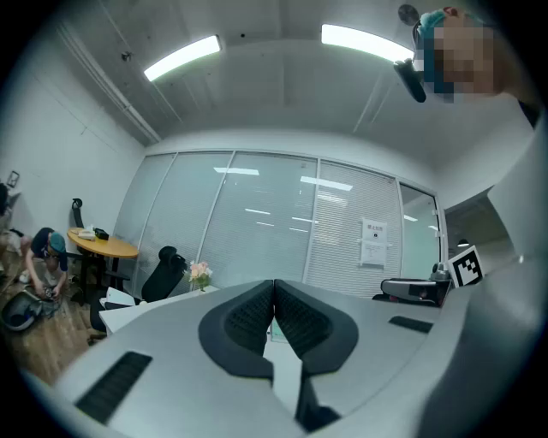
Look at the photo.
- Which of the point at [211, 252] and the point at [235, 120] is at the front, depth-wise?
- The point at [211, 252] is closer.
- Which sits in front relative to the camera, the point at [306, 138] or the point at [326, 217]?
- That's the point at [326, 217].
- the depth at the point at [209, 227], in feet? Round it.
- Depth: 5 ft.
- Work out how far the point at [368, 261] is from the camera's viewpoint. Give it in feet. Round it.
- Its depth is about 4 ft.
